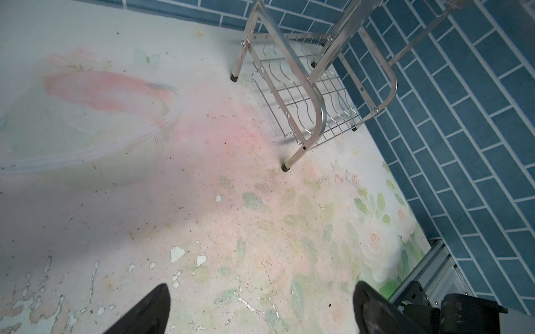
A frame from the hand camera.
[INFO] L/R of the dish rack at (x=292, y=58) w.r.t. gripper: Right
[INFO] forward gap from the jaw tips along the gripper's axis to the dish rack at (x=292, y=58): 26.8cm
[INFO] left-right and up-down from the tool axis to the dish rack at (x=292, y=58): Right 4.7cm, up 11.2cm
